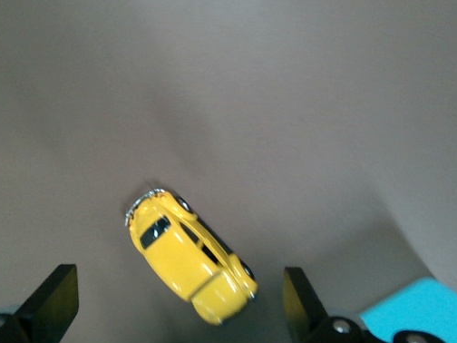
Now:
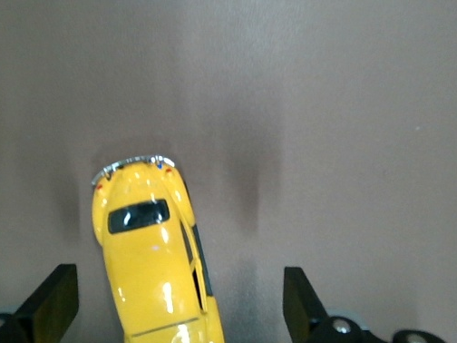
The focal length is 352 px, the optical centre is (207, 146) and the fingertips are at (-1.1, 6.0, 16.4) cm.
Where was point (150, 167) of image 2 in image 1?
[151, 199]
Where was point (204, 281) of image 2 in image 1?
[222, 247]
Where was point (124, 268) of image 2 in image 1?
[163, 265]
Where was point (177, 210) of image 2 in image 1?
[176, 217]
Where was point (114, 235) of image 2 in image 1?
[147, 249]
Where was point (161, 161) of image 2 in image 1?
[156, 191]
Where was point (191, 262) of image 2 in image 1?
[197, 242]
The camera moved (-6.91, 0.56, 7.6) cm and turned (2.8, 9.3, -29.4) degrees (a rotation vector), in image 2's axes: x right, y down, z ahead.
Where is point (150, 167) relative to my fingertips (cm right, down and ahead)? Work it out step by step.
In image 1: (151, 199)
Lens distortion: small
Corrected for the turn = (151, 199) rotated by (-2.8, -9.3, 29.4) degrees = (68, 168)
Shift in x = 68 − 150 = -82 px
Pixels from centre = 68 − 207 = -139 px
Depth = (focal length × move right − pixels from centre × move ahead) ÷ shift = (352 × (-6.91) − (-139) × 7.6) ÷ (-82) = (-2432.32 − (-1056.4)) ÷ (-82) = -1375.92 ÷ (-82) = 16.8 cm
Right of the camera = (x − centre x) × depth ÷ focal length = (150 − 207) × 16.8 ÷ 352 = -2.7 cm
Down from the camera = (y − centre y) × depth ÷ focal length = (167 − 146) × 16.8 ÷ 352 = 1.0 cm
Offset = (right, down, depth) − fingertips = (-2.7, 1.0, 16.8) − (-1.1, 6.0, 16.4) = (-1.6, -5.0, 0.4) cm
Would closing now pinch that exact spot? no
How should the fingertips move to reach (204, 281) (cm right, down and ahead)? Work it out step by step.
In image 1: (222, 247)
Lens distortion: small
Corrected for the turn = (222, 247) rotated by (-2.8, -9.3, 29.4) degrees = (109, 247)
Shift in x = 109 − 204 = -95 px
Pixels from centre = 109 − 207 = -98 px
Depth = (focal length × move right − pixels from centre × move ahead) ÷ shift = (352 × (-6.91) − (-98) × 7.6) ÷ (-95) = (-2432.32 − (-744.8)) ÷ (-95) = -1687.52 ÷ (-95) = 17.8 cm
Right of the camera = (x − centre x) × depth ÷ focal length = (204 − 207) × 17.8 ÷ 352 = -0.2 cm
Down from the camera = (y − centre y) × depth ÷ focal length = (281 − 146) × 17.8 ÷ 352 = 6.8 cm
Offset = (right, down, depth) − fingertips = (-0.2, 6.8, 17.8) − (-1.1, 6.0, 16.4) = (0.9, 0.8, 1.4) cm
Would closing now pinch that exact spot? maybe
